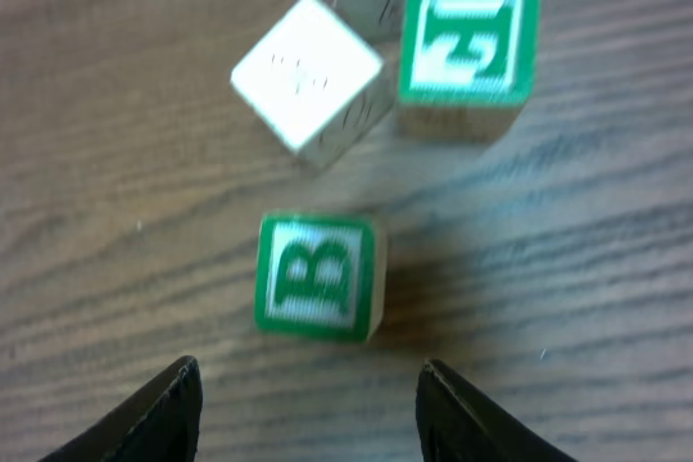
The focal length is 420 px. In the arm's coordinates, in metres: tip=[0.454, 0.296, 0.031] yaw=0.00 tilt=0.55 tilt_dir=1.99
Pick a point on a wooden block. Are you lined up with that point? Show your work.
Wooden block: pixel (469, 39)
Going straight down, the gripper lands at: (335, 349)
Gap right in the image ≈ 0.037 m
Gap up in the image ≈ 0.079 m
Image right, in the arm's axes = (cos(yaw), sin(yaw)) = (cos(0.00), sin(0.00)) = (1.000, 0.000)
Image up, in the arm's axes = (-sin(yaw), cos(yaw)) = (0.000, 1.000)
Move = gap right * image right + gap up * image up = 0.037 * (1.000, 0.000) + 0.079 * (0.000, 1.000) = (0.037, 0.079) m
New position = tip + move = (0.454, 0.296) + (0.037, 0.079) = (0.491, 0.375) m
Distance to move = sqrt(0.037^2 + 0.079^2) = 0.087 m
Lined up (within 0.02 m)? 0.087 >= 0.02, so no
